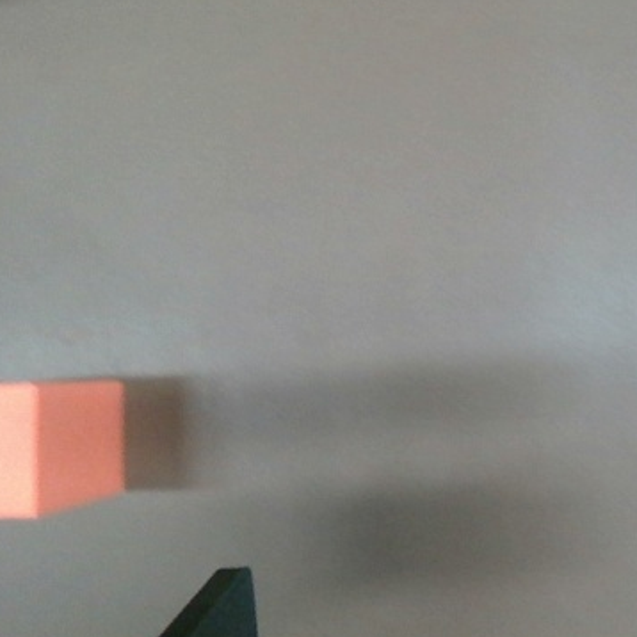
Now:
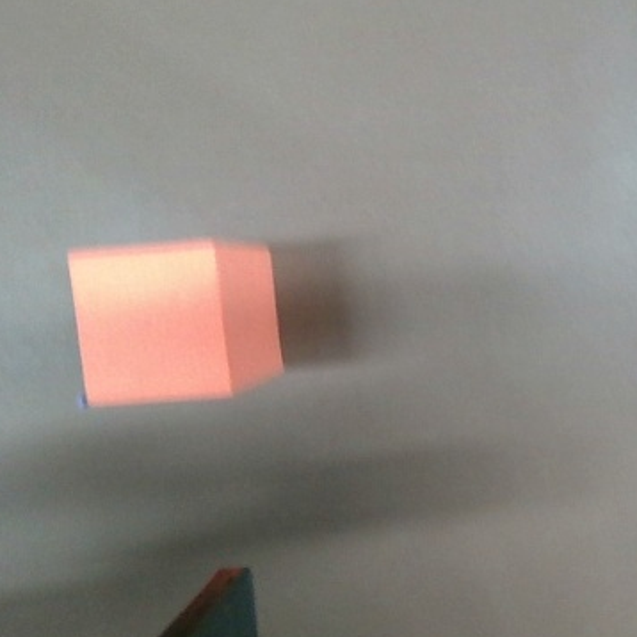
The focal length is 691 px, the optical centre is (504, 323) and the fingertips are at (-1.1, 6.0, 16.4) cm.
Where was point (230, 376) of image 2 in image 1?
[37, 500]
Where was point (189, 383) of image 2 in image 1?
out of view
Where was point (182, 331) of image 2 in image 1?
out of view
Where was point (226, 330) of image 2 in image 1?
[36, 461]
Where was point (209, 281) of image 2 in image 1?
[23, 419]
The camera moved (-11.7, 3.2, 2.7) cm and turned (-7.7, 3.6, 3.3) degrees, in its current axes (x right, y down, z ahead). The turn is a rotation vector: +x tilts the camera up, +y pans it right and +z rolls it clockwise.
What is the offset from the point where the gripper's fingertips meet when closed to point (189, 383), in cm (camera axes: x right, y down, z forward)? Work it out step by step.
Match in image 1: out of view, so can't triangulate
Depth by eye: about 27.2 cm
Right of the camera = (x - centre x) * depth / focal length = (189 - 504) * 27.2 / 691 = -12.4 cm
Down from the camera = (y - centre y) * depth / focal length = (383 - 323) * 27.2 / 691 = 2.4 cm
From the fingertips = (right, down, depth) - fingertips = (-12.4, 2.4, 27.2) - (-1.1, 6.0, 16.4) = (-11.3, -3.6, 10.8) cm
Between the fingers? no
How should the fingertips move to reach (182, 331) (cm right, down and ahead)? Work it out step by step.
Match in image 1: out of view, so can't triangulate
Depth by eye: about 27.0 cm
Right of the camera = (x - centre x) * depth / focal length = (182 - 504) * 27.0 / 691 = -12.6 cm
Down from the camera = (y - centre y) * depth / focal length = (331 - 323) * 27.0 / 691 = 0.3 cm
From the fingertips = (right, down, depth) - fingertips = (-12.6, 0.3, 27.0) - (-1.1, 6.0, 16.4) = (-11.5, -5.7, 10.6) cm
Between the fingers? no
